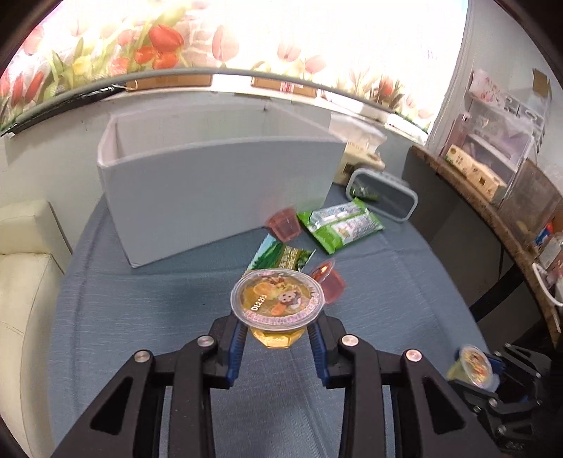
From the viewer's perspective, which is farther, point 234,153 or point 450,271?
point 450,271

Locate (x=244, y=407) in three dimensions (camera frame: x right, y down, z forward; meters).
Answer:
(-0.027, 0.127, 0.131)

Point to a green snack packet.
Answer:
[283,257]

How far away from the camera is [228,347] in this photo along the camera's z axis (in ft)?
0.240

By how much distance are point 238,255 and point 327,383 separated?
0.615 ft

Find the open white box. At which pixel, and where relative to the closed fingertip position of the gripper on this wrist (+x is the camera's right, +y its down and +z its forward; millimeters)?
(218, 197), offset (-59, -80, 74)

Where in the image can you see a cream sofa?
(25, 282)

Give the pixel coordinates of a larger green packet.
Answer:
[340, 226]

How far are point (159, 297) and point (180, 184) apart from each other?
10.7 centimetres

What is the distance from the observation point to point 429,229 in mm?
1050

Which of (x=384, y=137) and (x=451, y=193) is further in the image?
(x=451, y=193)

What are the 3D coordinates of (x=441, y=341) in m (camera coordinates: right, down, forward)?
(0.219, 0.131, 0.208)

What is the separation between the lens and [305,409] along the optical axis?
0.454 feet

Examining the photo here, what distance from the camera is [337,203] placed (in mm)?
368

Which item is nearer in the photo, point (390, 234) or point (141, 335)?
point (141, 335)

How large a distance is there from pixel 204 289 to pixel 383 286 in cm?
21.3

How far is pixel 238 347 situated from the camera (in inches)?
3.09

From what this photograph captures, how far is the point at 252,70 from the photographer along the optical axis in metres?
0.359

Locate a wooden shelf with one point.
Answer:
(493, 218)

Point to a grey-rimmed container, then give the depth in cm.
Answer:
(384, 194), 35.5 cm

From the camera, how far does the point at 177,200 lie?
0.177 meters

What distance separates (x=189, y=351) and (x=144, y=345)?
0.399 feet

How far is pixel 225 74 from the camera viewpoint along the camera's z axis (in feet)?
1.145
